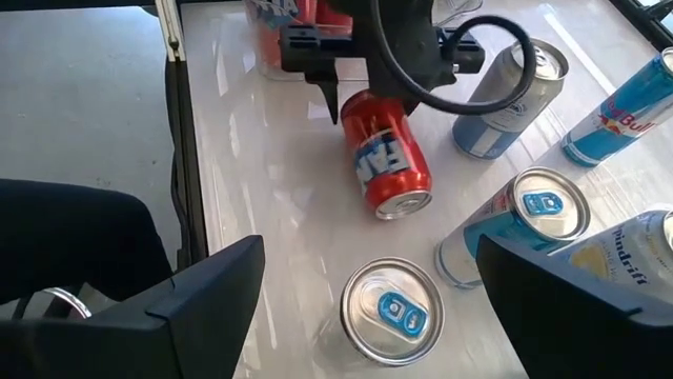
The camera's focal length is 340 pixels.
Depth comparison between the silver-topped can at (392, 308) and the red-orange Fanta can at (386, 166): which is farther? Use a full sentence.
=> Seen from the camera, of the silver-topped can at (392, 308) and the red-orange Fanta can at (386, 166) the further one is the red-orange Fanta can.
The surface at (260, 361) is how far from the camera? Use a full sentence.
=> Measured from the camera, the surface at (260, 361) is 26.8 cm away.
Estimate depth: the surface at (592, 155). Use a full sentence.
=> Relative to the camera, the surface at (592, 155) sits at a depth of 38.9 cm.
